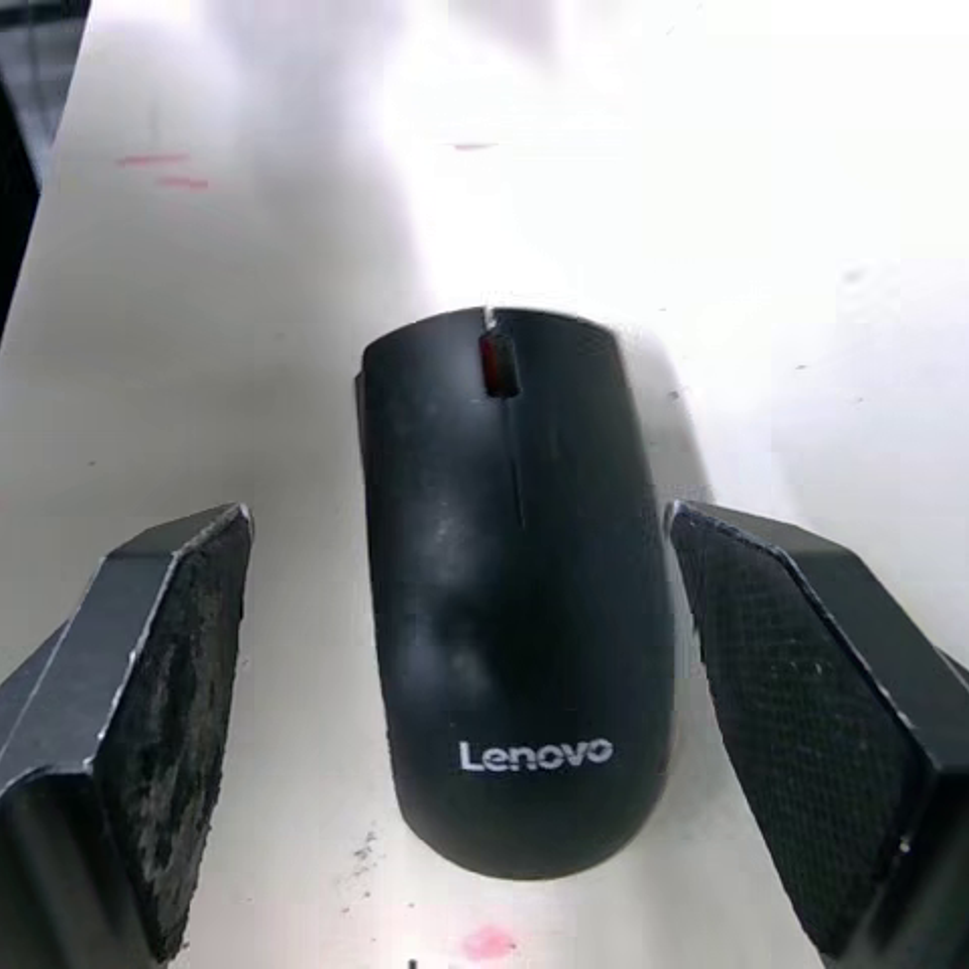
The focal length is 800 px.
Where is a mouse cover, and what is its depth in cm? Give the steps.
Position in the image: (515, 606)
Opposite edges: (498, 309), (544, 878)
Apparent span = sqrt((544 - 498)**2 + (878 - 309)**2) = 571 px
Physical span ~ 11.1 cm
Depth = focal length * physical span / apparent span = 800 * 11.1 / 571 = 15.6 cm
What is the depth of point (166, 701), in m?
0.068
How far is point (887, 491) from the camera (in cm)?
17.9
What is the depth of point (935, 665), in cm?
6.2
